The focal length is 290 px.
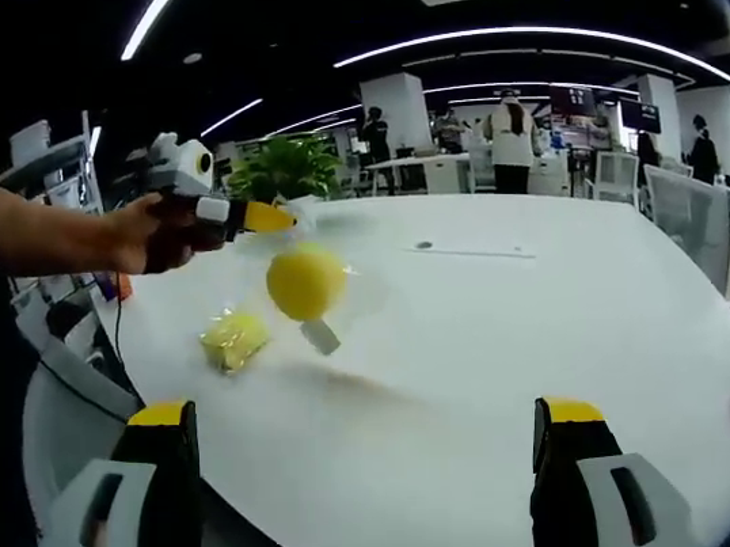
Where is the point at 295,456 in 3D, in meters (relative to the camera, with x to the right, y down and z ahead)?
(-0.065, 0.169, 0.220)

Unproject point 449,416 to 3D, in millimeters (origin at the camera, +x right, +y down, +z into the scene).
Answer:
(81, 136, 241)

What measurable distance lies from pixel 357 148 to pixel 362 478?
607.6 centimetres

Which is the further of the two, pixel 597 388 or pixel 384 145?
pixel 384 145

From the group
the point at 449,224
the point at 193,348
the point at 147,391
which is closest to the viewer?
the point at 147,391

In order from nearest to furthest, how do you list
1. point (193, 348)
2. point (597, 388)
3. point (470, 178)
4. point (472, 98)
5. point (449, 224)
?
point (597, 388)
point (193, 348)
point (449, 224)
point (470, 178)
point (472, 98)

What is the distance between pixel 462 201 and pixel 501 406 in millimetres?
993

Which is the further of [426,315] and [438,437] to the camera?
[426,315]

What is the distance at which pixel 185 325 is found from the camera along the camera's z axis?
1.642 feet

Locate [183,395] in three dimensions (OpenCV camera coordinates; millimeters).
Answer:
(-247, 165, 307)

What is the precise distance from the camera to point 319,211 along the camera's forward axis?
1363mm

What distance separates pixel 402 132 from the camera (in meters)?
4.90

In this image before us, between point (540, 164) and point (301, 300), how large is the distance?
10.317 feet

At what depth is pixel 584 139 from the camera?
2201 mm

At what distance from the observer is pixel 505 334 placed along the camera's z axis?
13.23 inches

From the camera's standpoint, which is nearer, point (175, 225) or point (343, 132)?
point (175, 225)

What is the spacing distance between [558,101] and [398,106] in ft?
10.47

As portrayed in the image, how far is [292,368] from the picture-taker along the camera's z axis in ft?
1.14

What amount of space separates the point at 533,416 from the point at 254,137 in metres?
6.70

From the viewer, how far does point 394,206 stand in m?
1.16

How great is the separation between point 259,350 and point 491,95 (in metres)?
6.58

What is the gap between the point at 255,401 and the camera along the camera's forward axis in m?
0.29

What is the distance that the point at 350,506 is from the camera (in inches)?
6.61
